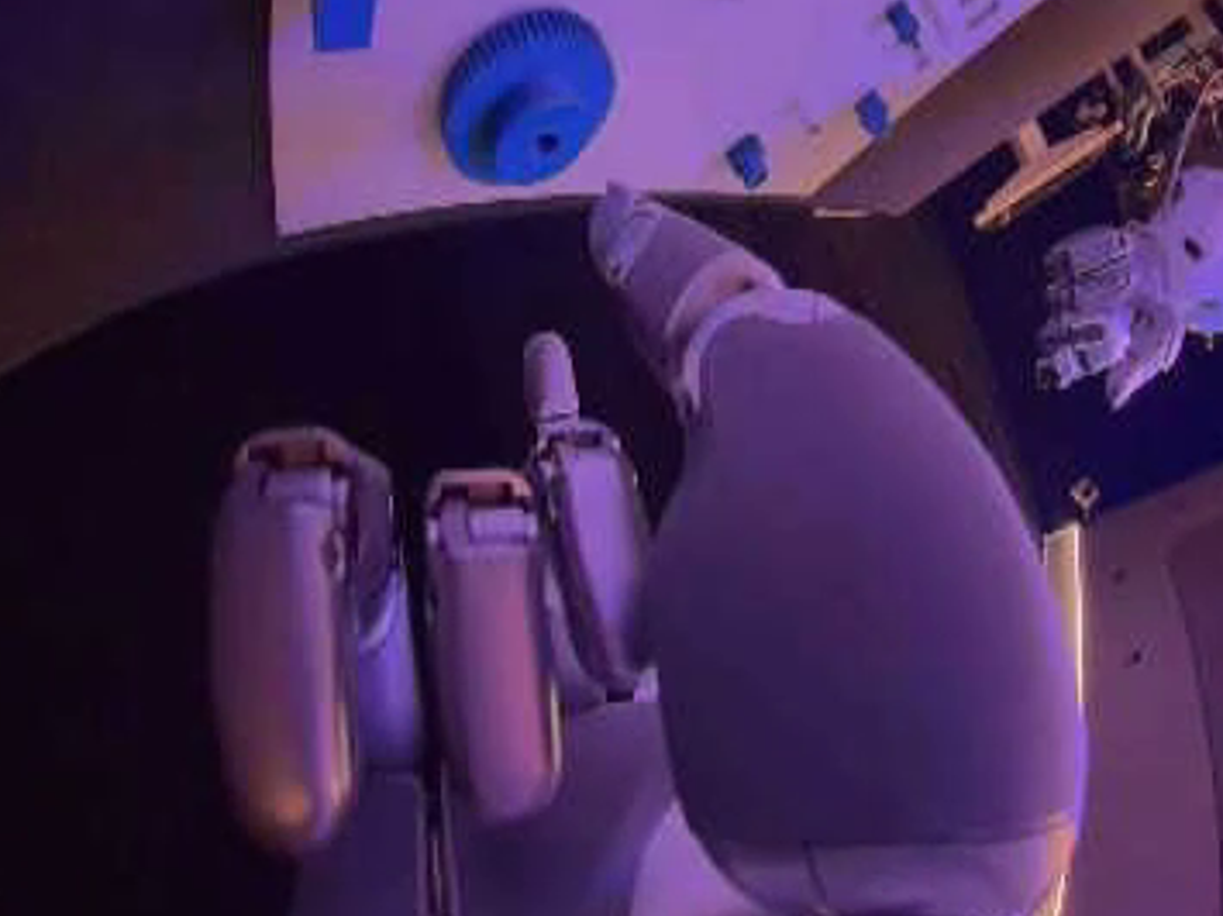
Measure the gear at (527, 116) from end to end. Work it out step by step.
Physical span ≈ 4.7 cm
Edges: (527, 15), (527, 184)
Apparent span = 184 − 15 = 169 px
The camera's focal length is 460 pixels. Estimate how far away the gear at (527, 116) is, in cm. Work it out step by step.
Depth = focal length × physical span ÷ apparent span = 460 × 4.7 ÷ 169 = 12.8 cm
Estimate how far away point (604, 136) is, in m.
0.183
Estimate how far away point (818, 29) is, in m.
0.177
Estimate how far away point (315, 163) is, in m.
0.108
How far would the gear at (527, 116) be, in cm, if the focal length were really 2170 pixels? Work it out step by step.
Depth = focal length × physical span ÷ apparent span = 2170 × 4.7 ÷ 169 = 60.3 cm
